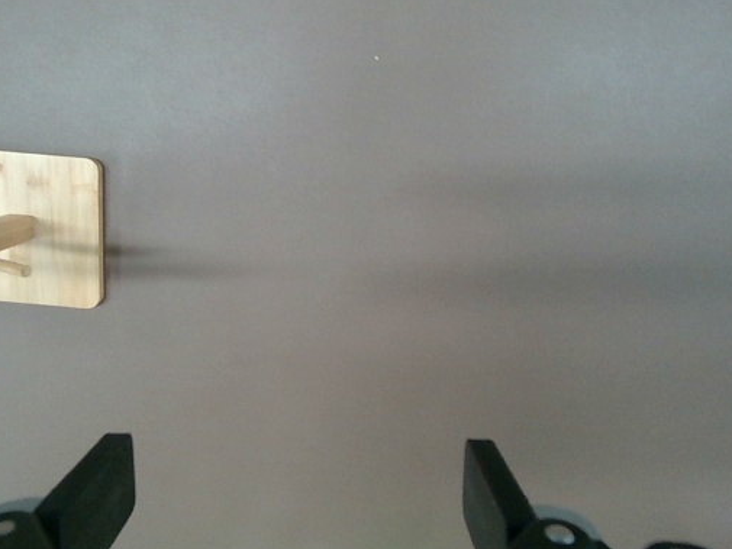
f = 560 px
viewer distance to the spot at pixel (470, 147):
23 in
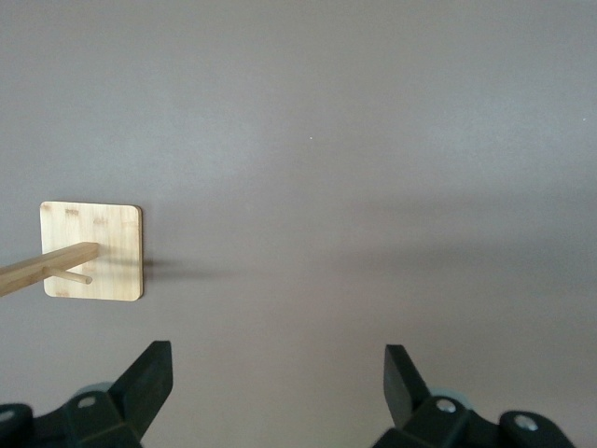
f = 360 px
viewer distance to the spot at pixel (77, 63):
22 in
